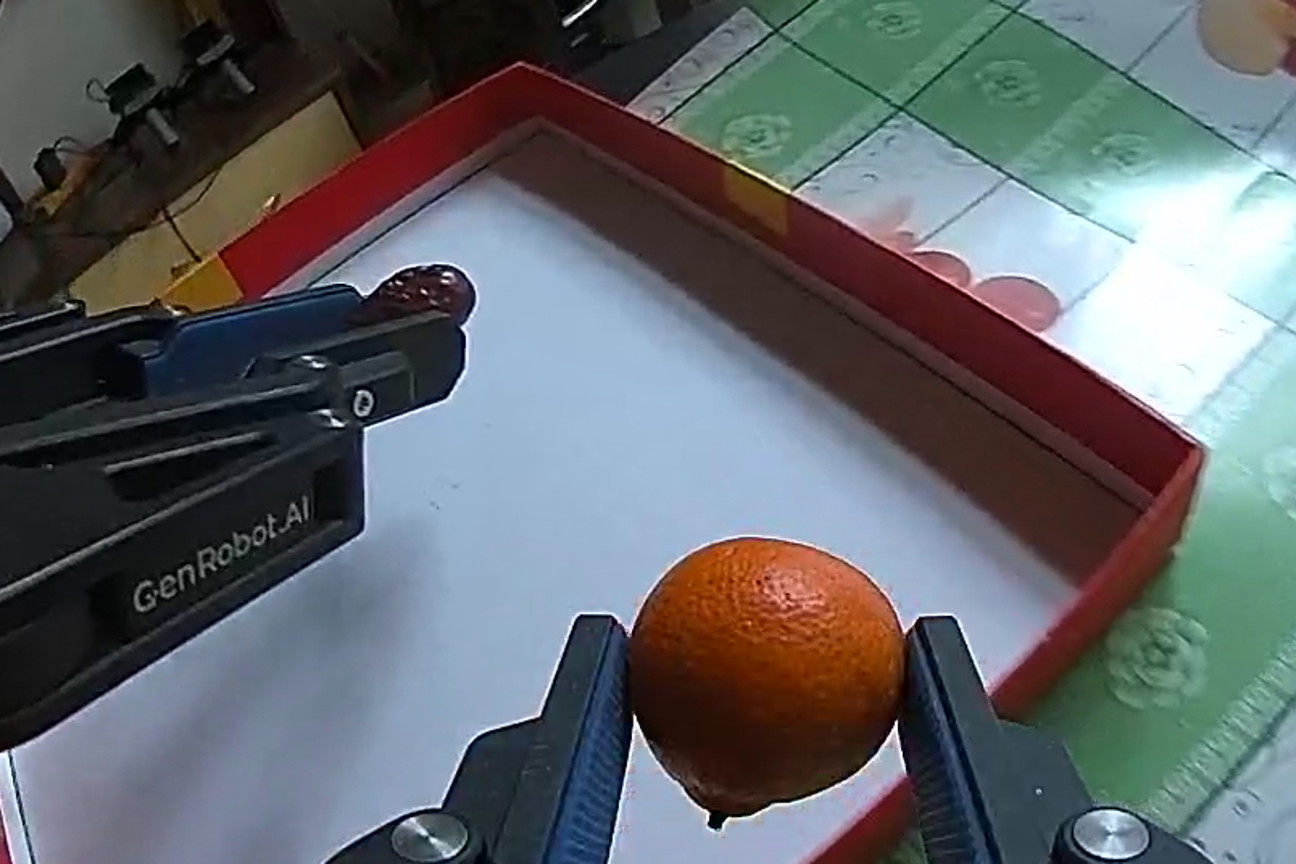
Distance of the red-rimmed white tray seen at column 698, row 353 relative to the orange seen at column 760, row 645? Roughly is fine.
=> about 15 centimeters
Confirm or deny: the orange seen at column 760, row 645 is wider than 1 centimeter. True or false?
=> true
